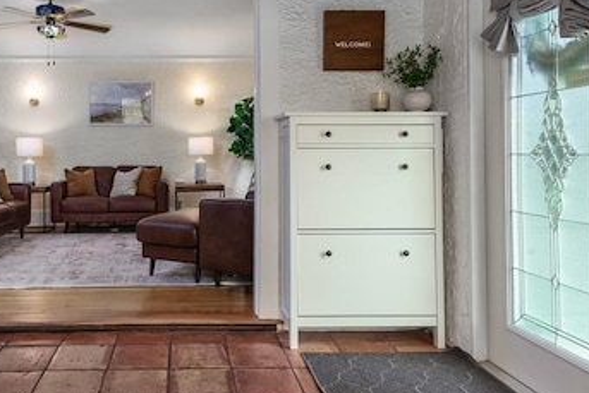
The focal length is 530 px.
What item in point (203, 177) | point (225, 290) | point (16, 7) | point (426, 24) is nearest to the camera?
point (426, 24)

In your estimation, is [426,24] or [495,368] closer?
[495,368]

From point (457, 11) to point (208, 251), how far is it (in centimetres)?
224

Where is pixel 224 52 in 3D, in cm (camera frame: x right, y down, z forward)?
(-95, -193, 686)

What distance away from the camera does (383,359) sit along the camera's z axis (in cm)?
273

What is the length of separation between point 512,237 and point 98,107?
5845mm

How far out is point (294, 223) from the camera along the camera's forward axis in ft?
8.93

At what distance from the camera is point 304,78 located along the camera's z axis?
308 cm

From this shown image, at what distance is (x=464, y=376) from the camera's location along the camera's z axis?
2.55m

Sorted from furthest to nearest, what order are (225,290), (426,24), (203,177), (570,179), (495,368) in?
(203,177) → (225,290) → (426,24) → (495,368) → (570,179)

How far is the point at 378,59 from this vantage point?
311cm

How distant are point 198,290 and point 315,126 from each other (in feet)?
5.38

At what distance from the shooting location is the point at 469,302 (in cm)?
275

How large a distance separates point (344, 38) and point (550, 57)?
1.16 metres

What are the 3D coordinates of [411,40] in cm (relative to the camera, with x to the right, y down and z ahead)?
(66, -92, 316)

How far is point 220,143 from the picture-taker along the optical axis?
23.9ft

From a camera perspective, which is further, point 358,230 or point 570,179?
point 358,230

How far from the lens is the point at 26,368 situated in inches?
93.9

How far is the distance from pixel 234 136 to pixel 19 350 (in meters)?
5.04

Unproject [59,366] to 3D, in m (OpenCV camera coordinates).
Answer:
(-1.12, 0.81, 2.42)

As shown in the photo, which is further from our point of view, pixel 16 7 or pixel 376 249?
pixel 16 7

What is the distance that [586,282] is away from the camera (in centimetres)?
210

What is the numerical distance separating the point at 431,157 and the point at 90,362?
6.49 feet
